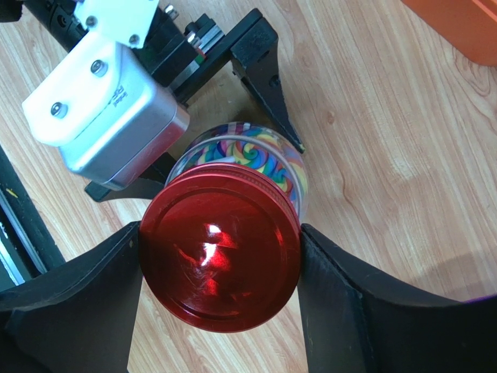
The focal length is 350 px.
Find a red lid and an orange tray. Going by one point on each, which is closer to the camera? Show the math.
Red lid: pixel (220, 240), depth: about 12.4 cm
Orange tray: pixel (483, 30), depth: about 20.3 cm
Comparison: 12.4 < 20.3
Closer: red lid
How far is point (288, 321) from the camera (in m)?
0.297
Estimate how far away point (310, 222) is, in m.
0.277
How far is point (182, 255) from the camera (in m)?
0.128
